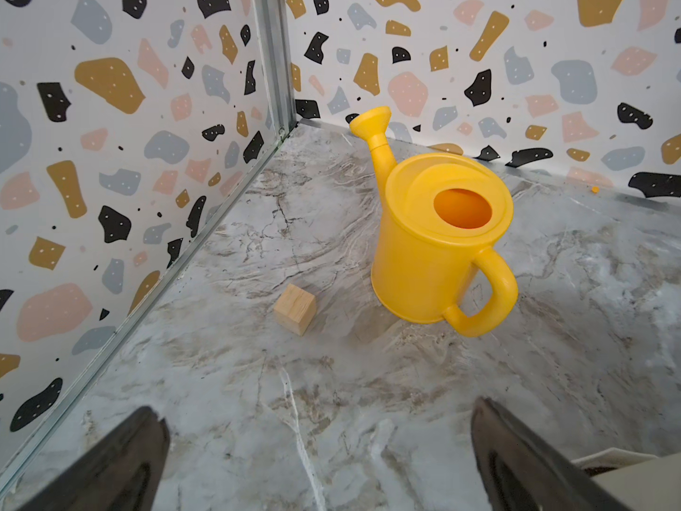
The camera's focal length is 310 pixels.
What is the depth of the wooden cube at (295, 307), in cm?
28.0
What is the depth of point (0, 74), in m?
0.22
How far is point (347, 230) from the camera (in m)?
0.39
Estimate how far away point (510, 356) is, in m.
0.29
